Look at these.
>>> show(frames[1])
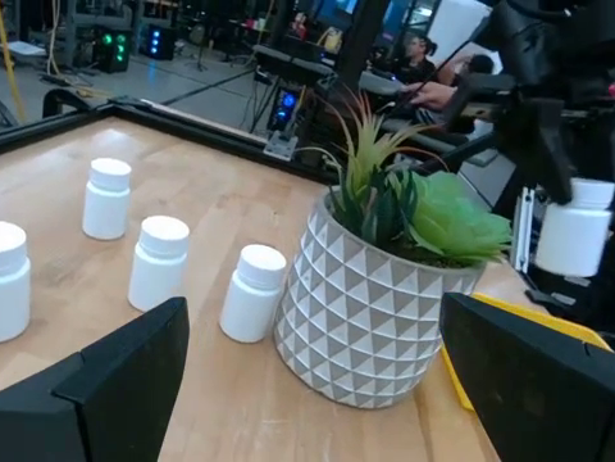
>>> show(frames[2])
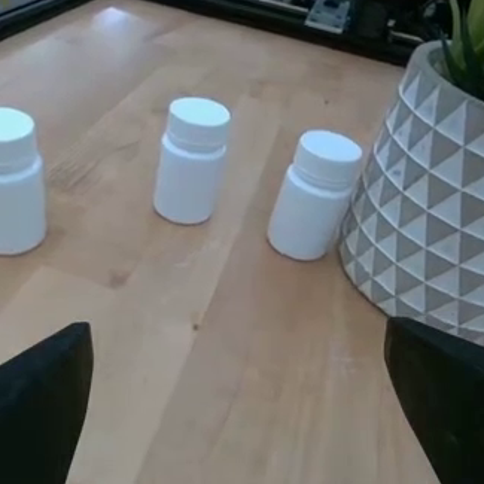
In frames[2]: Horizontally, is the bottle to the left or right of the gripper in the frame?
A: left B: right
A
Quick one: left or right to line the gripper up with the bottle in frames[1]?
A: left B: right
B
